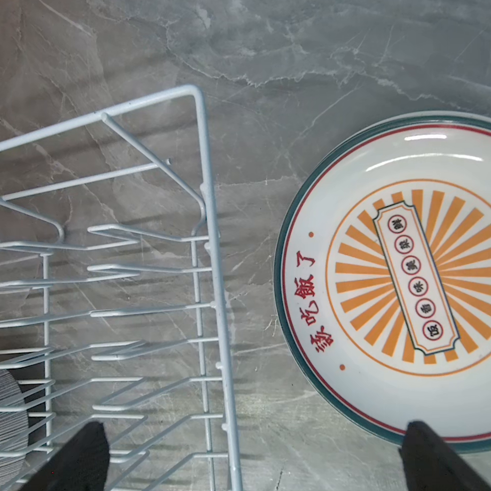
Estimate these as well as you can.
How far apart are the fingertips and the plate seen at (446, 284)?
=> approx. 6.4 inches
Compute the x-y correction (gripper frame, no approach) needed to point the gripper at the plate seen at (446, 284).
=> right 4.6 inches; down 1.0 inches
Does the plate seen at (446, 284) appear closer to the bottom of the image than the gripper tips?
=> no
